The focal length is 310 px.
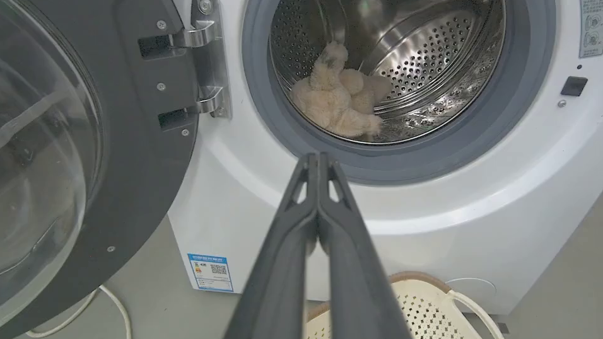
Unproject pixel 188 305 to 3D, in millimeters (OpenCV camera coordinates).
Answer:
(-219, 262, 630)

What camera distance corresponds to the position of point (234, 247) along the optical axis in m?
0.526

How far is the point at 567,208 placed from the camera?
0.393 m

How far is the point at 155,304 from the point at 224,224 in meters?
0.279

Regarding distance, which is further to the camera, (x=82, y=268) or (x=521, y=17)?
(x=82, y=268)

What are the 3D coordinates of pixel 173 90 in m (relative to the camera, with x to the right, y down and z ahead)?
(-0.127, -0.078, 0.307)

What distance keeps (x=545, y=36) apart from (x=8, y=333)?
0.627 metres

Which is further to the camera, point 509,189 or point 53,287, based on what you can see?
point 509,189

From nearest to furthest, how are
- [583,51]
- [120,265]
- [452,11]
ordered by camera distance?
[583,51], [120,265], [452,11]

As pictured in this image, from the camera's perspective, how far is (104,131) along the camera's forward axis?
0.288 meters

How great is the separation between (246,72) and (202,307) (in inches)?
18.91

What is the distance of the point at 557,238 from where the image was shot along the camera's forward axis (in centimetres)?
42.9

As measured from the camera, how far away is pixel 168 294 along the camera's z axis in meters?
0.647

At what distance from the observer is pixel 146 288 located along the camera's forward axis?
0.659m

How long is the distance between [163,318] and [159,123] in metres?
0.454

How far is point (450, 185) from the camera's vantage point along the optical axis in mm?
419

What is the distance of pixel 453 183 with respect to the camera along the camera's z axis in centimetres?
41.6

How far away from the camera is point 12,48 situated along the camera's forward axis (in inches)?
8.40

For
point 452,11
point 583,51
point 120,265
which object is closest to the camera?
point 583,51

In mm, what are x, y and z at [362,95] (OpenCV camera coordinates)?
(109, -137, 555)

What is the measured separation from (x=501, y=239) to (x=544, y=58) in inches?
10.63

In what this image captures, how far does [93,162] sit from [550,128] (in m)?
0.499

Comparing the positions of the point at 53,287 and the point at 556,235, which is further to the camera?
the point at 556,235
